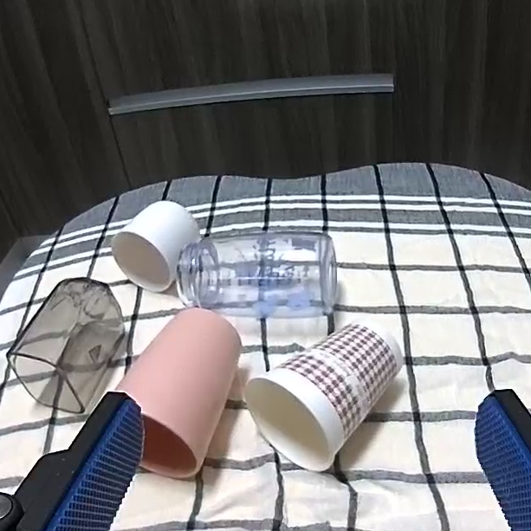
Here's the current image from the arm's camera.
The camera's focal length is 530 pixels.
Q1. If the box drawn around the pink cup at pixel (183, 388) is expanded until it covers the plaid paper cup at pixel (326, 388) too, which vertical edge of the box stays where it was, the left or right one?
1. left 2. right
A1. 1

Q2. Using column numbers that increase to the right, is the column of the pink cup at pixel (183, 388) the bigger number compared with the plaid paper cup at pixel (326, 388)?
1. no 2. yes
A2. 1

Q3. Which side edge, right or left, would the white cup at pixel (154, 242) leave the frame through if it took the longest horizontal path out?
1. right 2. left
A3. 1

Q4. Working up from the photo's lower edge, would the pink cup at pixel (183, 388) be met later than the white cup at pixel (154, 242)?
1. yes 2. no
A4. 2

